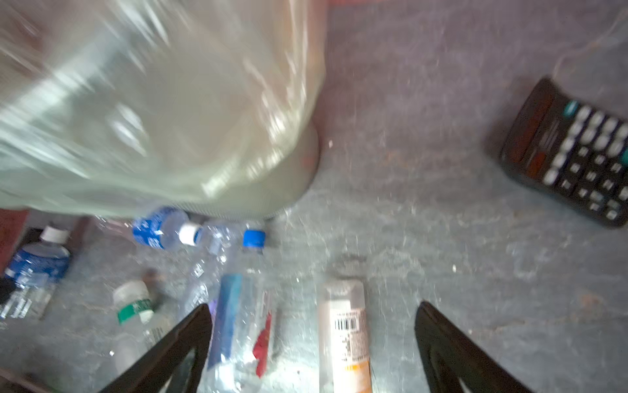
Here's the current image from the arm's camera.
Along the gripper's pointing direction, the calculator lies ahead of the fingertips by 190 mm.
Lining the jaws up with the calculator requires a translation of 295 mm right and 12 mm up.
